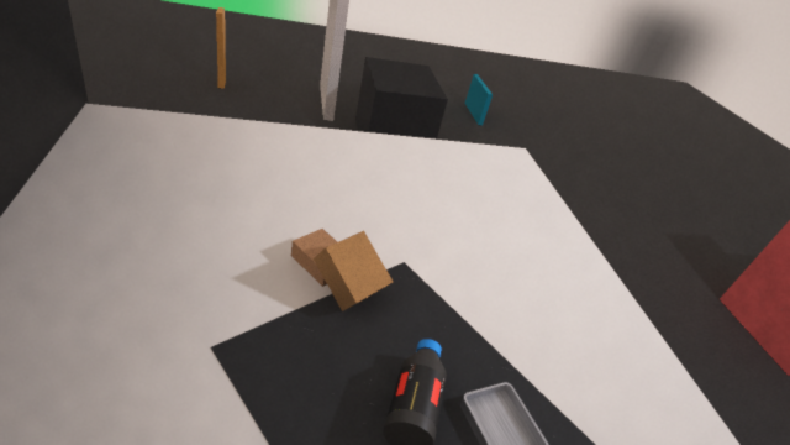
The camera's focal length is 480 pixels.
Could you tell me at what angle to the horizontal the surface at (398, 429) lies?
90 degrees.
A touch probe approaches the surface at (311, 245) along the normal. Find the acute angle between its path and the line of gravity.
0 degrees.
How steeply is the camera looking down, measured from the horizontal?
37 degrees.
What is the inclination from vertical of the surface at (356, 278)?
60 degrees.
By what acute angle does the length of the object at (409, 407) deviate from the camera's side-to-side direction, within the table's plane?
76 degrees.
